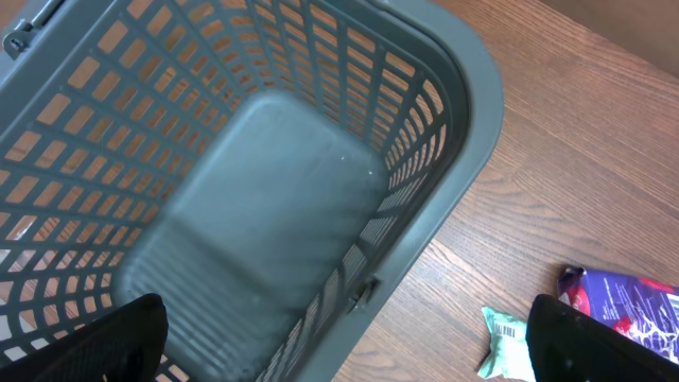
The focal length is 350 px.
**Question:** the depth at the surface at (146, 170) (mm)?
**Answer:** 408 millimeters

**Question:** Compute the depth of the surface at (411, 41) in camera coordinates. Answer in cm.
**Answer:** 22 centimeters

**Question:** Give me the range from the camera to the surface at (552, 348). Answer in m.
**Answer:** 0.07 meters

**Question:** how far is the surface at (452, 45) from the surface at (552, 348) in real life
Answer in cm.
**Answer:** 18 centimeters

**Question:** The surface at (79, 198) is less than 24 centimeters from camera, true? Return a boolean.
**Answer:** false

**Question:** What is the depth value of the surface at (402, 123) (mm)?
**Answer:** 317 millimeters

